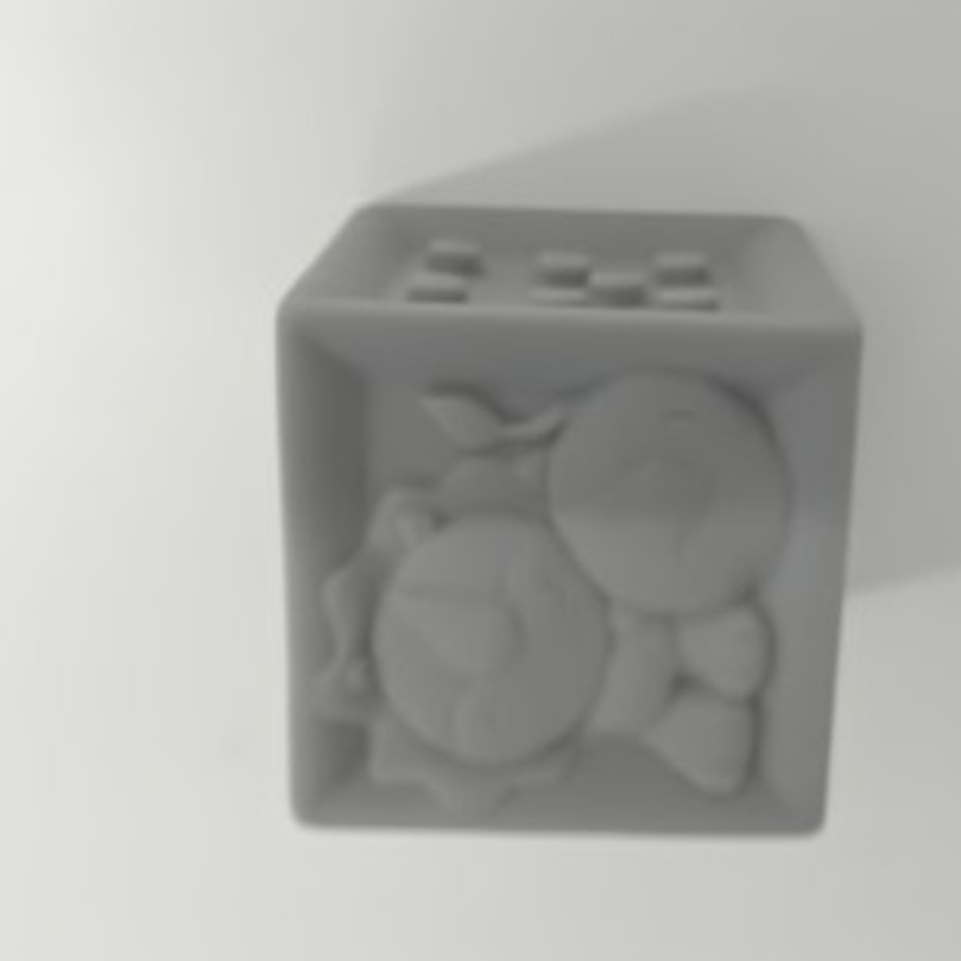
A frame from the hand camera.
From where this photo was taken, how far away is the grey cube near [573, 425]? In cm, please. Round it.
15 cm
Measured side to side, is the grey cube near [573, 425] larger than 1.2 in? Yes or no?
yes
